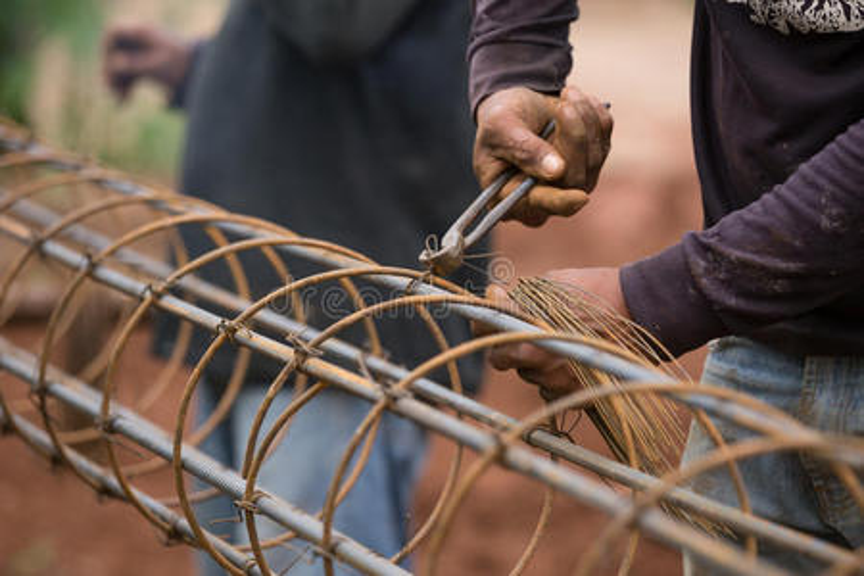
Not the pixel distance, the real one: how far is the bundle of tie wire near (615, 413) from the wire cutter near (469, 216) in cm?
19 centimetres
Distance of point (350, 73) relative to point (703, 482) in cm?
63 centimetres
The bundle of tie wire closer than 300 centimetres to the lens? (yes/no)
yes
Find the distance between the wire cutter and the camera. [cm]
133 centimetres
